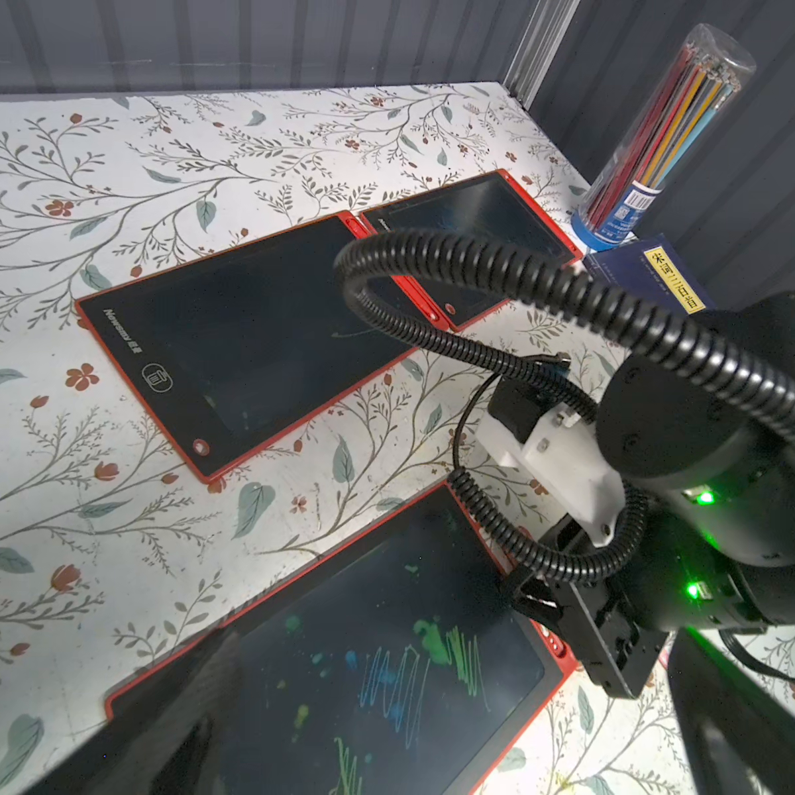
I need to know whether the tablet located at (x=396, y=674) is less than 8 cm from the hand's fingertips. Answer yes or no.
No.
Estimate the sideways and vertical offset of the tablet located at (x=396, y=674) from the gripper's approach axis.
Left 3.1 cm, down 15.7 cm.
